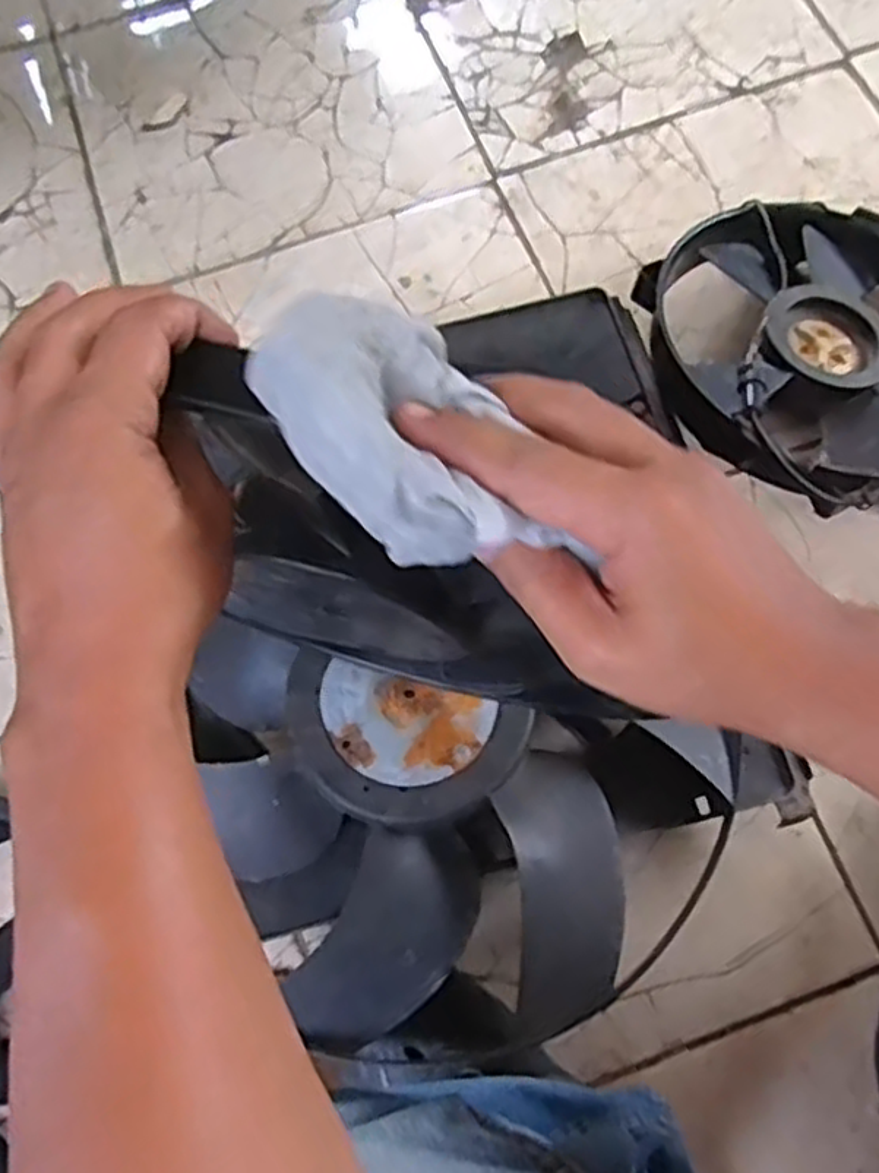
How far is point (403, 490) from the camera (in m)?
0.258
